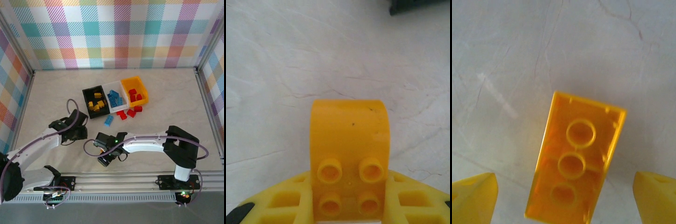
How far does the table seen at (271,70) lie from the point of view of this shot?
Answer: Around 0.165m.
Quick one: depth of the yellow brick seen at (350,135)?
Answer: Around 0.073m.
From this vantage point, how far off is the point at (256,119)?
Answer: Around 0.166m.
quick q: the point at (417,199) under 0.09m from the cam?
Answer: Yes.
